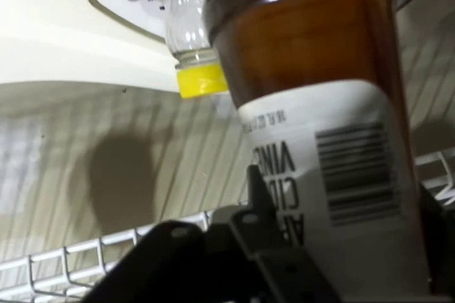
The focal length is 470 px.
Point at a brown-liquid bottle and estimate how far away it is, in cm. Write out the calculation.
Position in the image: (298, 8)
Edges: (245, 128), (405, 109)
Span in pixels = √((405 − 245)² + (128 − 109)²) = 161 px
True span ≈ 4.7 cm
Distance from the camera = focal length × true span ÷ span in pixels = 470 × 4.7 ÷ 161 = 13.7 cm
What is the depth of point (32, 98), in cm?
73.7
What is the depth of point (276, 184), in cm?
13.4
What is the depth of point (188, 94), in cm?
26.4
